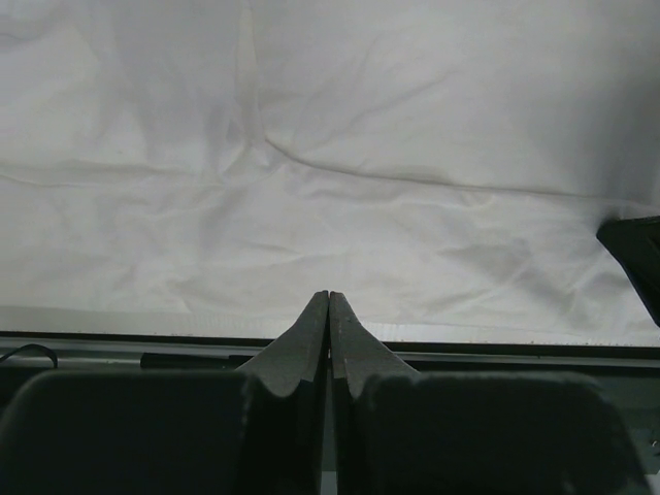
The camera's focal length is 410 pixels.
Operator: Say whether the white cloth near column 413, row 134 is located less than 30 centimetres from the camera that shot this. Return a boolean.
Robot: true
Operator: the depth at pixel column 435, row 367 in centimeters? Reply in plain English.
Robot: Pixel column 435, row 367 sits about 31.0 centimetres away.
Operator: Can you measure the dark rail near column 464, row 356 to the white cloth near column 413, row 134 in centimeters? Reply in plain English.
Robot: roughly 17.7 centimetres
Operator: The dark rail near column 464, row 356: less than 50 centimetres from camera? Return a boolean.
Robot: true
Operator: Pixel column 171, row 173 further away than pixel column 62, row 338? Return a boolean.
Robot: false
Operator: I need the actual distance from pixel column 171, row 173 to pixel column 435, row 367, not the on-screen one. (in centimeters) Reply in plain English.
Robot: Best guess: 23.1 centimetres.
